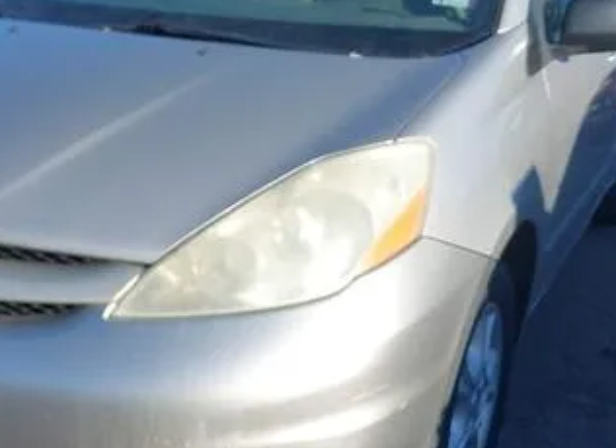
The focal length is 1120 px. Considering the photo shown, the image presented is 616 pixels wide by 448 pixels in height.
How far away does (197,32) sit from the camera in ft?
9.55

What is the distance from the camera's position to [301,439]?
6.90 feet

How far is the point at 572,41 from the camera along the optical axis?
317 cm

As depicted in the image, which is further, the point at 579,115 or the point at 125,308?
the point at 579,115

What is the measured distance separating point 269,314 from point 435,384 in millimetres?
430

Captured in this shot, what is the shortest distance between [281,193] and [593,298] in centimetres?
276

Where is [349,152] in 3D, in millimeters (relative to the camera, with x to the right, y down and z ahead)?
(86, -148, 2323)

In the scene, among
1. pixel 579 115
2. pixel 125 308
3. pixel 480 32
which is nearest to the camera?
pixel 125 308

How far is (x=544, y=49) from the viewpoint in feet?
10.3

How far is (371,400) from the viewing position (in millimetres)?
2170

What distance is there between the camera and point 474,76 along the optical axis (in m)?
2.67

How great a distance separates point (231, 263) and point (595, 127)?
7.10ft

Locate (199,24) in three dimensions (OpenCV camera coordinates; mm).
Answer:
(-290, -538, 2968)

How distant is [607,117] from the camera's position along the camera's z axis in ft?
13.7

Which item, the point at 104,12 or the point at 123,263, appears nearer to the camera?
the point at 123,263

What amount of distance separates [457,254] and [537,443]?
127cm

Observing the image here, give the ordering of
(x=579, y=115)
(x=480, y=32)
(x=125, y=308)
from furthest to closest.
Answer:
1. (x=579, y=115)
2. (x=480, y=32)
3. (x=125, y=308)

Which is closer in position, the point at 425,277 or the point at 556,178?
the point at 425,277

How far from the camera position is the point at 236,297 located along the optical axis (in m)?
2.12

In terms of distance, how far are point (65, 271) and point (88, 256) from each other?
0.18 ft

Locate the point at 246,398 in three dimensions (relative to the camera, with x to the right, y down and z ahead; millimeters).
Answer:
(-112, 315, 2036)

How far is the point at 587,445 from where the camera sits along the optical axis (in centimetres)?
349

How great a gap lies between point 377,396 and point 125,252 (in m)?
0.56
